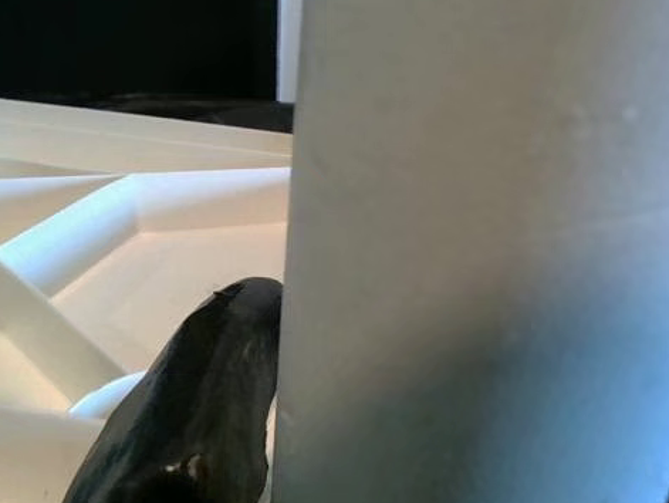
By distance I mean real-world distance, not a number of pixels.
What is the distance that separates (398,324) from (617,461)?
2.4cm

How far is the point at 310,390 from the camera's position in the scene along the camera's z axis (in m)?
0.06

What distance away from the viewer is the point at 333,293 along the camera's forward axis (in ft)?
0.19

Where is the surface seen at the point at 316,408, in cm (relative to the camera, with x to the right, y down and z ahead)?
(-0.2, 1.7, 6.1)

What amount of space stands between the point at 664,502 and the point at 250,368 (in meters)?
0.05

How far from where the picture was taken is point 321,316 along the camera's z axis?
0.191ft

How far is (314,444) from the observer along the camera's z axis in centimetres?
6.2

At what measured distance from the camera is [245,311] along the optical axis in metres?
0.08

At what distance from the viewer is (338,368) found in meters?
0.06

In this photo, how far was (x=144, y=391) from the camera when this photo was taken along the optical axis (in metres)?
0.07

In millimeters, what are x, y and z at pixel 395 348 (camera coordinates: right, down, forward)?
(6, 9, 55)

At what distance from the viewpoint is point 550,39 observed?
0.145 feet

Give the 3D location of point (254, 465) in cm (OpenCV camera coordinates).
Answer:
(-1.0, 2.6, 7.1)

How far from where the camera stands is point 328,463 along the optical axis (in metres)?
0.06
